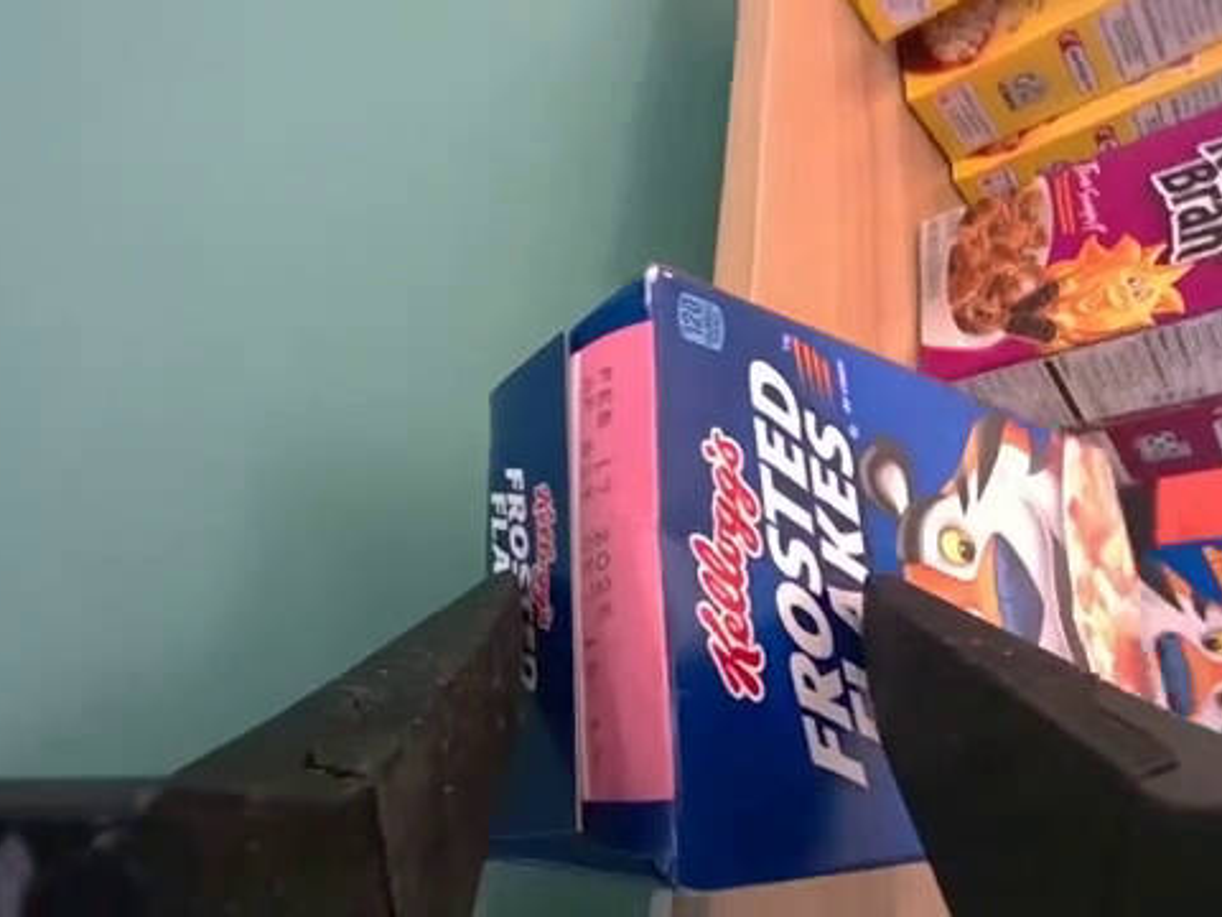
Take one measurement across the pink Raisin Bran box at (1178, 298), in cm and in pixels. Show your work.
True size ≈ 7.7 cm
Endpoints: (1145, 142), (1199, 398)
Size in the image = sqrt((1199 - 1145)^2 + (398 - 142)^2) = 262 px
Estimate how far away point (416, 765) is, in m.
0.066
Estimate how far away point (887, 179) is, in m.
0.274
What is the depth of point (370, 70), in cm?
17.4
